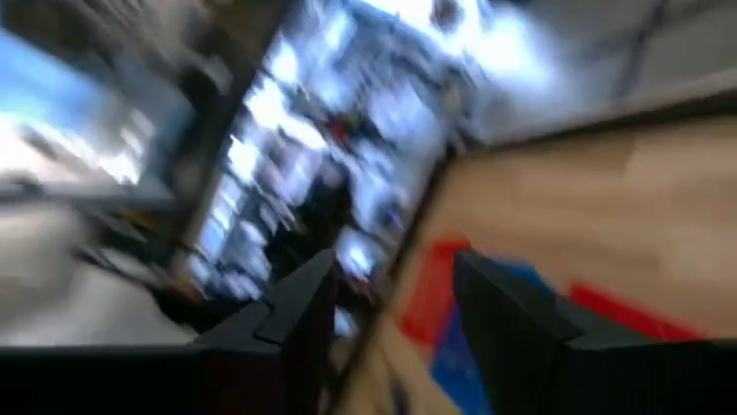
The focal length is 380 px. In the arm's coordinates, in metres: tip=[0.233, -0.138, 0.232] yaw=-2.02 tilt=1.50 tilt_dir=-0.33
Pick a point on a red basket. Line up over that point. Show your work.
Red basket: pixel (420, 311)
Going straight down, the gripper lands: right of the image
Gap right in the image ≈ -0.244 m
Gap up in the image ≈ 0.305 m
Image right, in the arm's axes = (cos(yaw), sin(yaw)) = (cos(-2.02), sin(-2.02)) = (-0.434, -0.901)
Image up, in the arm's axes = (-sin(yaw), cos(yaw)) = (0.901, -0.434)
Move = gap right · image right + gap up · image up = -0.244 · (-0.434, -0.901) + 0.305 · (0.901, -0.434) = (0.381, 0.087) m
Goal = tip + move = (0.233, -0.138) + (0.381, 0.087) = (0.614, -0.051) m
Distance to move = √(0.381² + 0.087²) = 0.391 m
Lined up already (within 0.02 m)? 0.391 ≥ 0.02, so no
